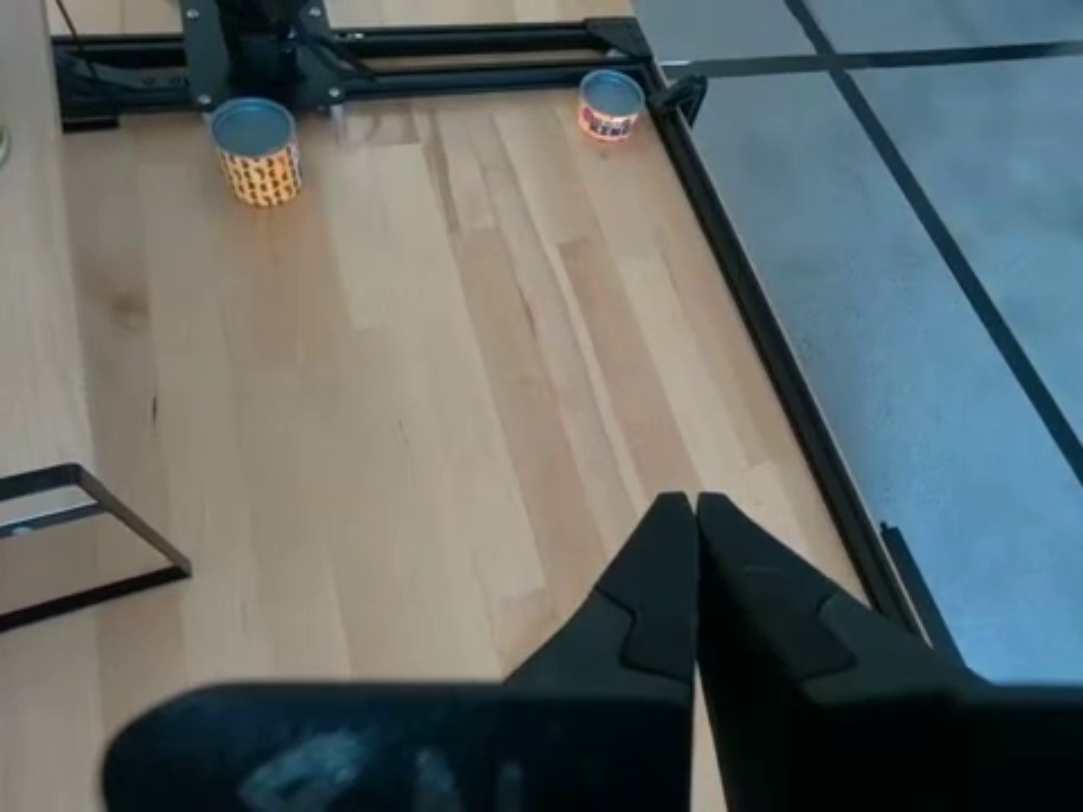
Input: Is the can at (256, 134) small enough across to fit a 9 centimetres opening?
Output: yes
